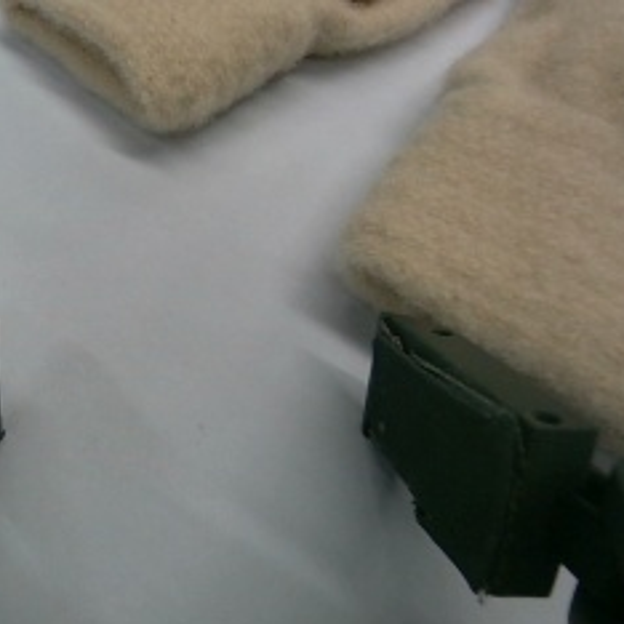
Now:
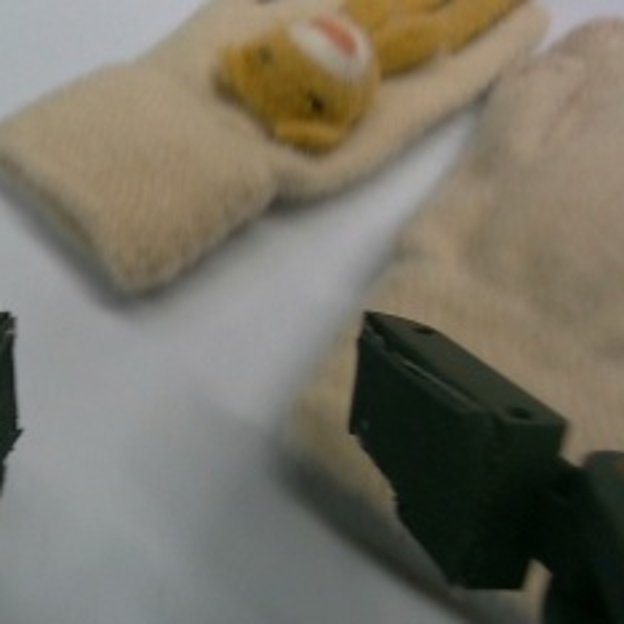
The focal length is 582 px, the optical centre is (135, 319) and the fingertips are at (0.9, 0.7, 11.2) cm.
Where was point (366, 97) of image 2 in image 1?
out of view
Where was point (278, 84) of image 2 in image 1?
out of view
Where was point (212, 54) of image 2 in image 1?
out of view
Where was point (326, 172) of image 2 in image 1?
[369, 20]
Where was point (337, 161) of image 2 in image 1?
[380, 11]
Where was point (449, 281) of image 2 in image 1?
[517, 100]
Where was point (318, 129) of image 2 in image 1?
out of view
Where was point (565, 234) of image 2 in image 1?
out of view
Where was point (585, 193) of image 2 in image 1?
out of view
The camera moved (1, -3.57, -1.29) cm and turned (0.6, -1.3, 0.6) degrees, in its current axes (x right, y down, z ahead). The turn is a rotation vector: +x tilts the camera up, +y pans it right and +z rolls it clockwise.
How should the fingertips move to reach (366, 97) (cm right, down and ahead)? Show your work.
Match in image 1: out of view, so can't triangulate
Estimated depth ≈ 16.3 cm
Right of the camera = (x - centre x) × depth / focal length = (366 - 135) × 16.3 / 582 = 6.5 cm
Down from the camera = (y - centre y) × depth / focal length = (97 - 319) × 16.3 / 582 = -6.2 cm
Offset = (right, down, depth) - fingertips = (6.5, -6.2, 16.3) - (0.9, 0.7, 11.2) = (5.6, -6.9, 5.1) cm
Would closing now pinch that exact spot? no
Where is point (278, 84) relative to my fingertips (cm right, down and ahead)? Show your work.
Match in image 1: out of view, so can't triangulate
Estimated depth ≈ 16.1 cm
Right of the camera = (x - centre x) × depth / focal length = (278 - 135) × 16.1 / 582 = 4.0 cm
Down from the camera = (y - centre y) × depth / focal length = (84 - 319) × 16.1 / 582 = -6.5 cm
Offset = (right, down, depth) - fingertips = (4.0, -6.5, 16.1) - (0.9, 0.7, 11.2) = (3.1, -7.2, 4.9) cm
Would closing now pinch that exact spot? no
